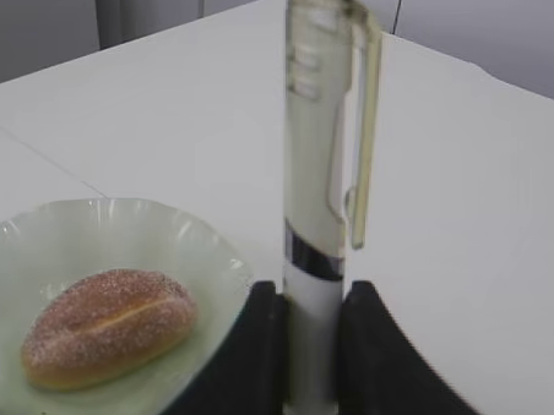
**Question:** From where the camera stands, is point (x=395, y=180) or point (x=325, y=354) closer?
**Answer:** point (x=325, y=354)

**Question:** What's the distance between point (x=112, y=321) and point (x=325, y=354)? Answer in centimetres. Leave out the unit.
**Answer:** 32.2

**Question:** How far off is point (x=44, y=344) from point (x=395, y=180)? Answer in centimetres. Leave out the unit.
**Answer:** 39.7

**Question:** Order point (x=33, y=32) and point (x=112, y=321) by distance to the camera: which is closest?
**Answer:** point (x=112, y=321)

**Question:** From the camera, how far is point (x=325, y=322)? Answer in centimetres. Leave out the unit.
**Answer:** 11.1

**Question:** Kindly provide the distance between point (x=33, y=32) and point (x=217, y=278). Answer in centimetres. Leave out the unit.
**Answer:** 108.4

**Question:** Point (x=217, y=278) is it farther from camera than point (x=44, y=344)?
**Answer:** Yes

